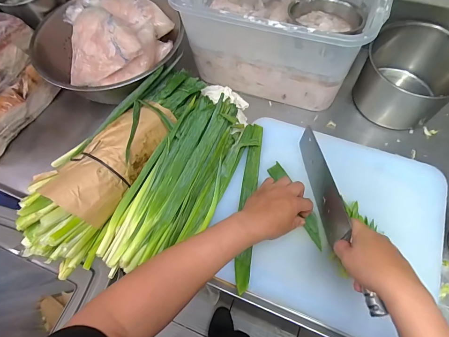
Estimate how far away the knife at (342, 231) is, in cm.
46.3
